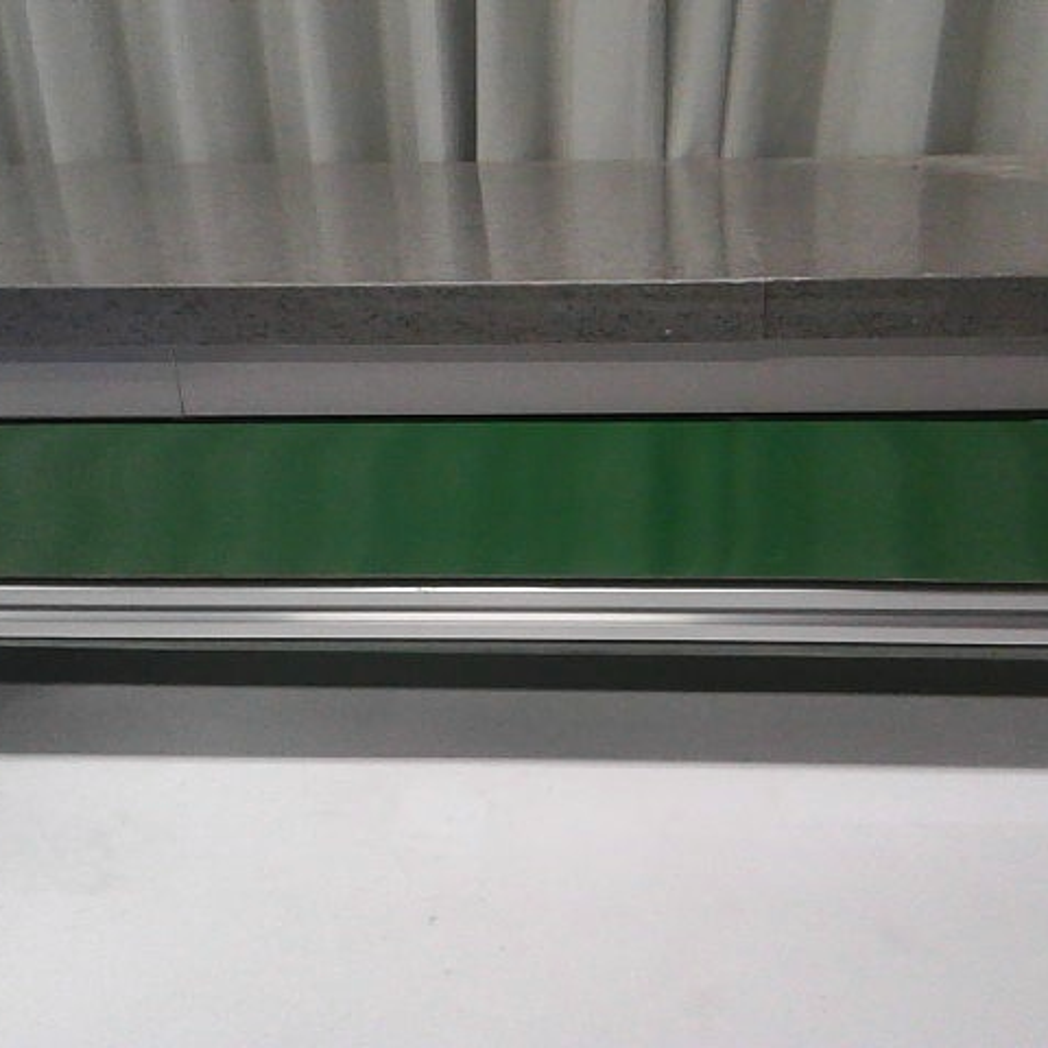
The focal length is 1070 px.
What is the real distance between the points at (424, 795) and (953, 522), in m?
0.210
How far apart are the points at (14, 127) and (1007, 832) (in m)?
1.420
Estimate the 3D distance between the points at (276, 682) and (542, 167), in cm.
97.3
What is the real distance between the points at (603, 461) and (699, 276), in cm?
23.5
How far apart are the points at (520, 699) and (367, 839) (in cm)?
8.9
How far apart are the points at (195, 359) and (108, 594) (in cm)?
36.0
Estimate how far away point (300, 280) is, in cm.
65.5
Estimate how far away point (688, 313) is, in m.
0.648
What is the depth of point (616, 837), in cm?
34.3
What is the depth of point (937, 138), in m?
1.236
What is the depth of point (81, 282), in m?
0.663
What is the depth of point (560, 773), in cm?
37.2
